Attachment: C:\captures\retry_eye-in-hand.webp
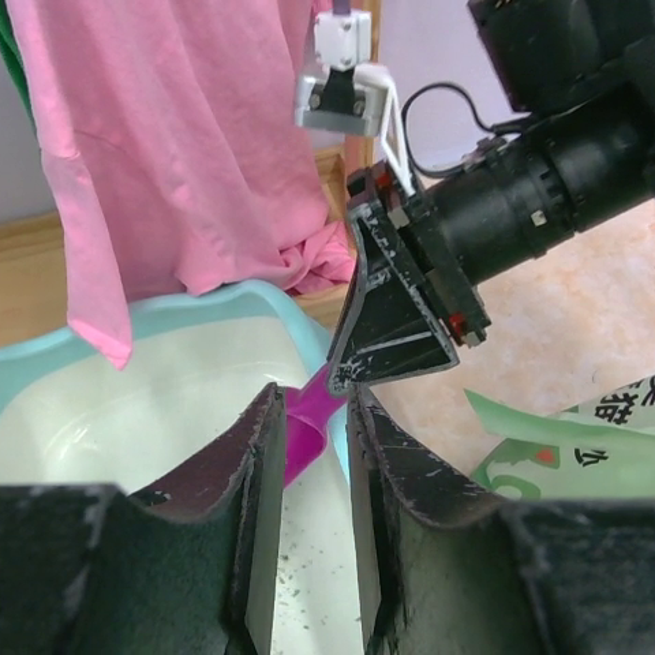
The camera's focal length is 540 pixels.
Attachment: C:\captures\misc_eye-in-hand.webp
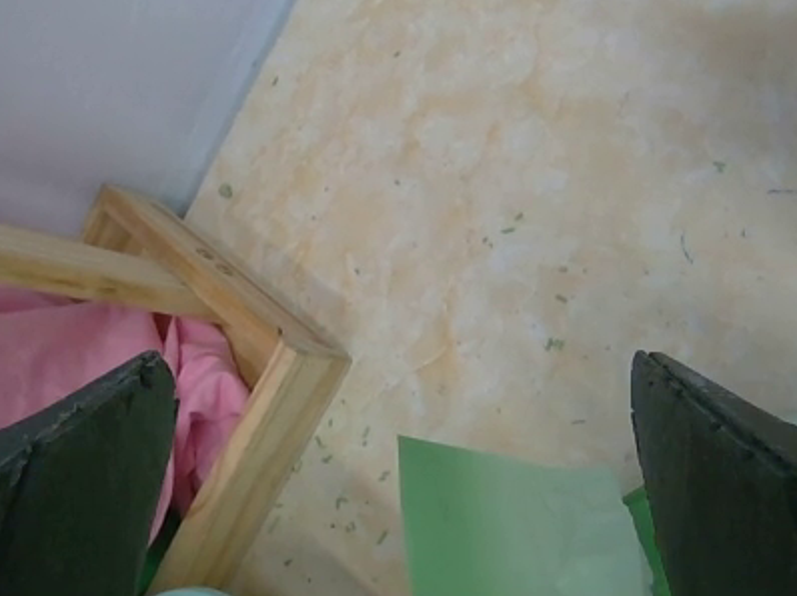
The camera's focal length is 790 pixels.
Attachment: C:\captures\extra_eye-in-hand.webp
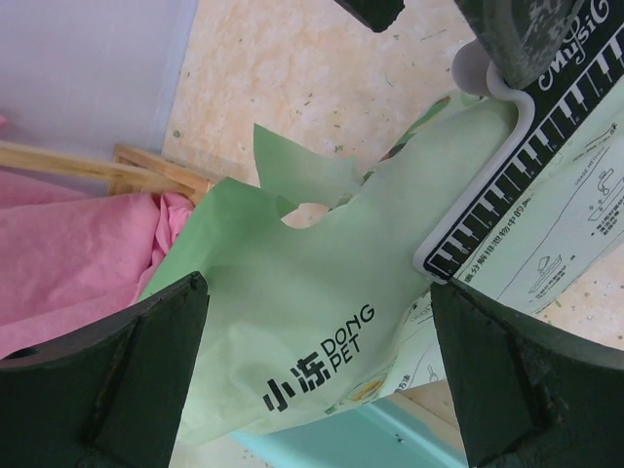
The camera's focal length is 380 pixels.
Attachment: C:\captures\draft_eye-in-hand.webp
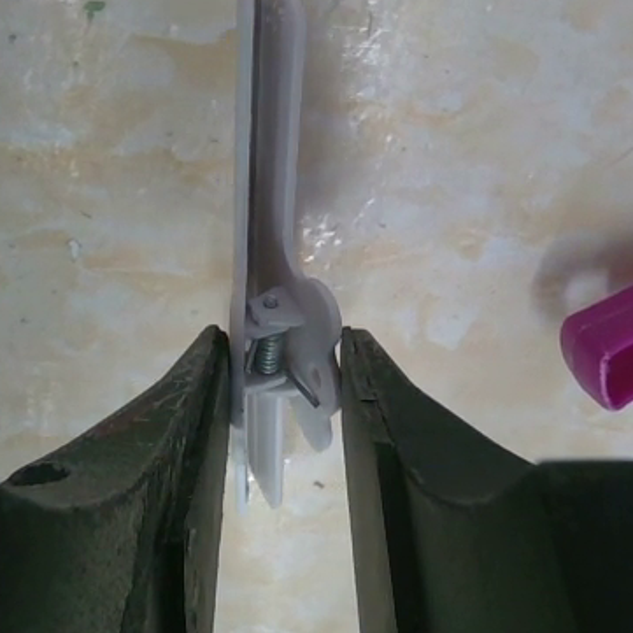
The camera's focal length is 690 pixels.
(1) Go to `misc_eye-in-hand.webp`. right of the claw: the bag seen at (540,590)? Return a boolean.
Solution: true
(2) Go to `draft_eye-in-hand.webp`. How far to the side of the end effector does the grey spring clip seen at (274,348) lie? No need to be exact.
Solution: left: 4 millimetres
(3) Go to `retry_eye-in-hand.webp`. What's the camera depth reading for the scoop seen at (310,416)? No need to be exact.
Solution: 338 millimetres
